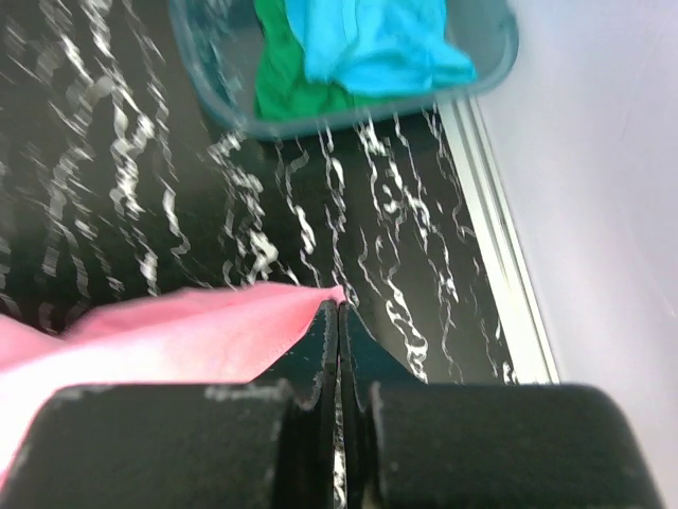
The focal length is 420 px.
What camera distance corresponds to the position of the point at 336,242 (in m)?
0.491

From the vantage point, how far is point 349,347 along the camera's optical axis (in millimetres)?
101

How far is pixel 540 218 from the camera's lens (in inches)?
20.17

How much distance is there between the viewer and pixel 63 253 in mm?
440

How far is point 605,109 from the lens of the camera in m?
0.395

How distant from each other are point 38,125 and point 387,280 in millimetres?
427

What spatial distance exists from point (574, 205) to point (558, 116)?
99 millimetres

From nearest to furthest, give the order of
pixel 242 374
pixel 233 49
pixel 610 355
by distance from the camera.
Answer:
pixel 242 374
pixel 610 355
pixel 233 49

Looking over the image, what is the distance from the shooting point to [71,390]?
35mm

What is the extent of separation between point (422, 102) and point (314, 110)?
0.117 m

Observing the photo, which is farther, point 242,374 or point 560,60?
point 560,60

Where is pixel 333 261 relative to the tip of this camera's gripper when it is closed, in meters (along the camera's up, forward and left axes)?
(0.017, 0.339, 0.010)

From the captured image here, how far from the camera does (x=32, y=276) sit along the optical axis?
0.433 m

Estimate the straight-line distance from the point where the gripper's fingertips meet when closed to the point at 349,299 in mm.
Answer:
338

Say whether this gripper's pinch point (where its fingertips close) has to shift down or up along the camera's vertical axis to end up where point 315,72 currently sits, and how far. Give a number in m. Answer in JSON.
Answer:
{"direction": "up", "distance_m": 0.218}

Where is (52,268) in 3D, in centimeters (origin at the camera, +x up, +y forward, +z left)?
(-1.0, 43.7, 30.9)

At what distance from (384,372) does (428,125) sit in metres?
0.496

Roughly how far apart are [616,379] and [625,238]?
0.167 metres

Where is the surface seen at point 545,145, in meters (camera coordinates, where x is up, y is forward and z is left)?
(0.132, 0.479, -0.235)

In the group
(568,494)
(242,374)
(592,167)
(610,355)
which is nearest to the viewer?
(568,494)

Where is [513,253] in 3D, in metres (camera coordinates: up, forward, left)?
(0.007, 0.534, -0.219)

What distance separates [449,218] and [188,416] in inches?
20.13

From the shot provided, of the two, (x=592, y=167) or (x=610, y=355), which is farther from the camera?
(x=610, y=355)

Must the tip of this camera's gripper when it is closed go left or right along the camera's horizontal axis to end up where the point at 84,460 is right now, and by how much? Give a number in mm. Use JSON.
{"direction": "left", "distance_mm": 18}

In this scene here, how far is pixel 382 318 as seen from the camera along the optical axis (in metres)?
0.489

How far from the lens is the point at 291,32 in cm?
47.2
